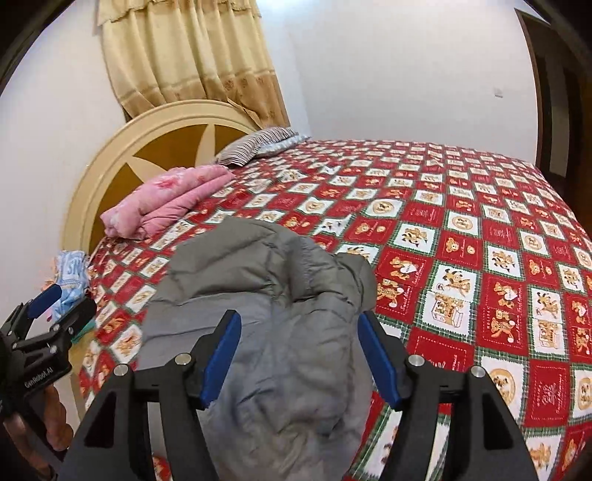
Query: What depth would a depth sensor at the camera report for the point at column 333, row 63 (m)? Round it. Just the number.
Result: 1.7
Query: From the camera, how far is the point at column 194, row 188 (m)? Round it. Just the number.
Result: 0.8
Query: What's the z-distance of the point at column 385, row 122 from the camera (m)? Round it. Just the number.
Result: 1.8
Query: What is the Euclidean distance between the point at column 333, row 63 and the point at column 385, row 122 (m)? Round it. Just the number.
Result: 0.8
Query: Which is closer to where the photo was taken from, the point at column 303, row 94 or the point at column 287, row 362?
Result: point at column 287, row 362
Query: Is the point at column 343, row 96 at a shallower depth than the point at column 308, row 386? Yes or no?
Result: No
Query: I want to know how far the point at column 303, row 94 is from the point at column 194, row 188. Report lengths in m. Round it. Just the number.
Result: 2.0
